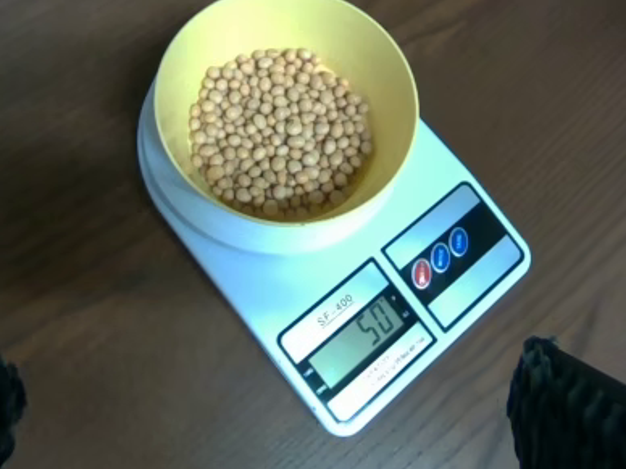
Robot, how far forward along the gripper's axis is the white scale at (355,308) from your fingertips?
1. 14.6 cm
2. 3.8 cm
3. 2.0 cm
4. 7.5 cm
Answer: 1. 14.6 cm
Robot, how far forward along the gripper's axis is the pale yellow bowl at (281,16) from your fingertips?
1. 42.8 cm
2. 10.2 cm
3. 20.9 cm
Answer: 3. 20.9 cm
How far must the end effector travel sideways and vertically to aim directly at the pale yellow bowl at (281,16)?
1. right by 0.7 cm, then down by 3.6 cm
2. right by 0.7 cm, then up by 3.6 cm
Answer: 2. right by 0.7 cm, then up by 3.6 cm
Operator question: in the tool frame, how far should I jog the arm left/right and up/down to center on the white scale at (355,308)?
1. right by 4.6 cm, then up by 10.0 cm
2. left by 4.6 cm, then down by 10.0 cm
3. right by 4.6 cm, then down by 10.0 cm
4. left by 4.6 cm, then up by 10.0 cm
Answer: 3. right by 4.6 cm, then down by 10.0 cm
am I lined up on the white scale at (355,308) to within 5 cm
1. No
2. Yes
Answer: 1. No
